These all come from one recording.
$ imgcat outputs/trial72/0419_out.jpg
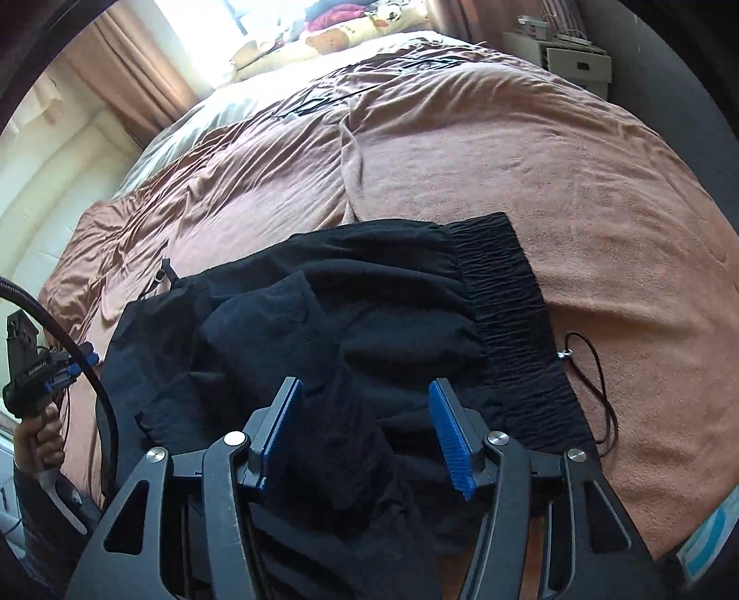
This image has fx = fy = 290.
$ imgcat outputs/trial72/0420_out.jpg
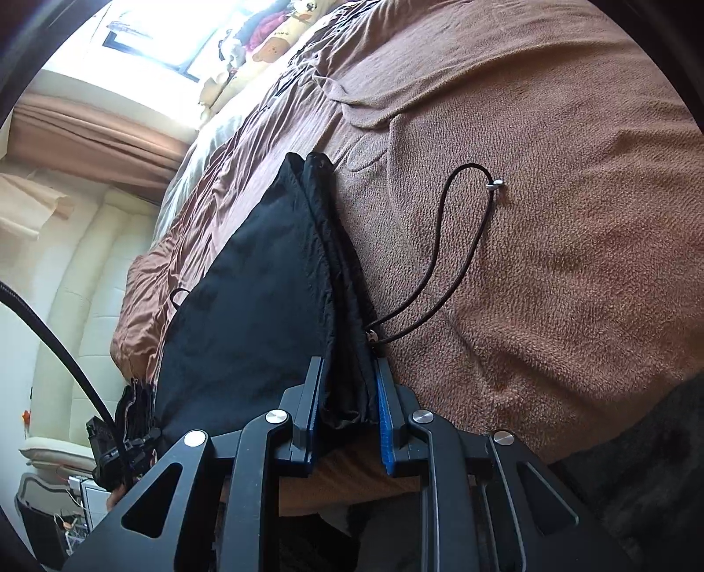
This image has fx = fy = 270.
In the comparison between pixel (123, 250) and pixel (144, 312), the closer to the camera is pixel (144, 312).
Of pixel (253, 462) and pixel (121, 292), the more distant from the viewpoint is pixel (121, 292).
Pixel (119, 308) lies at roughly 104.3 cm from the camera.
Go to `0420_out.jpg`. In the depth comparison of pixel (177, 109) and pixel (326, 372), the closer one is pixel (326, 372).
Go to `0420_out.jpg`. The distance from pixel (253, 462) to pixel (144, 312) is 97.3 cm.
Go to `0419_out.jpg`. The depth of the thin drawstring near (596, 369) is 14.0 cm.
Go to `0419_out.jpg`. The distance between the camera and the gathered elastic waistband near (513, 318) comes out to 15.5 cm.
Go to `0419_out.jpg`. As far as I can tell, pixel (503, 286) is 16.5 cm from the camera.
